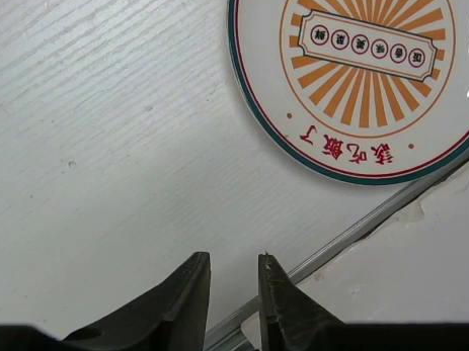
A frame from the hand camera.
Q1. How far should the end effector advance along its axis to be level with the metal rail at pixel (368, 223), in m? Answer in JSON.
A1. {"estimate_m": 0.080}

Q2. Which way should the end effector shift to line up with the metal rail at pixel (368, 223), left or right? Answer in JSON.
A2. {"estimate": "right"}

